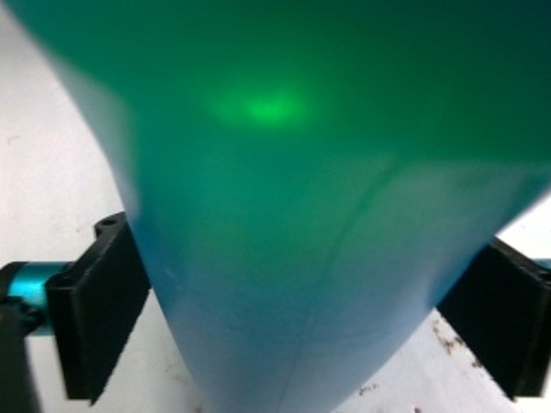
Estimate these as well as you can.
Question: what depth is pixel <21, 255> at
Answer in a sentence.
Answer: That's 16.8 cm.

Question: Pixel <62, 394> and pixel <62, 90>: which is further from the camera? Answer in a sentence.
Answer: Pixel <62, 90> is the farther one.

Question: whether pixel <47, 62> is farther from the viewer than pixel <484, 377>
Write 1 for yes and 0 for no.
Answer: 1

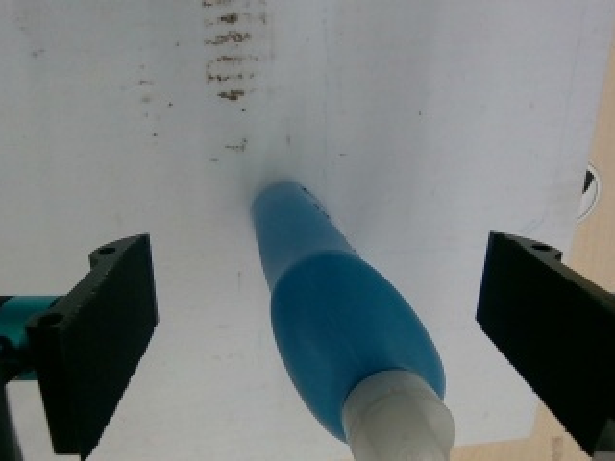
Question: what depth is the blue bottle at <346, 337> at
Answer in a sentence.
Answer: That's 14.1 cm.

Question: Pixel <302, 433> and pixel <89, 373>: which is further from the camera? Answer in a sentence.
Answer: Pixel <302, 433> is the farther one.

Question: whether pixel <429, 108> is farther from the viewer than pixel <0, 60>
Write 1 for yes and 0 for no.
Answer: 1

